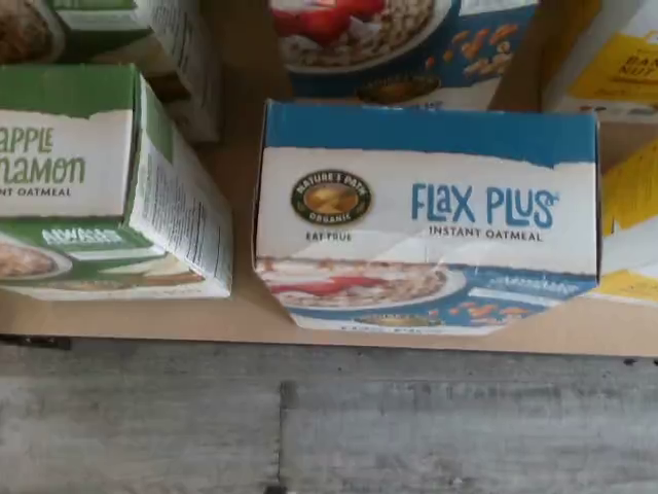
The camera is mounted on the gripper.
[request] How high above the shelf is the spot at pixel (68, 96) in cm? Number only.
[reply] 19.9
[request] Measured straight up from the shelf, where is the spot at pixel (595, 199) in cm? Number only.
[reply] 20.5
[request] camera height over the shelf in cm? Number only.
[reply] 42.5
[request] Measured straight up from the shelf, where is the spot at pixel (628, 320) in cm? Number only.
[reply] 0.0
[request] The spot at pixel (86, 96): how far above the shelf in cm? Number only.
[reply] 19.9
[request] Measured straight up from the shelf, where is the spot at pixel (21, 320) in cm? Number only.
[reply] 0.0
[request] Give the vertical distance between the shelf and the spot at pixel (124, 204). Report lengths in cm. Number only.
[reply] 20.3
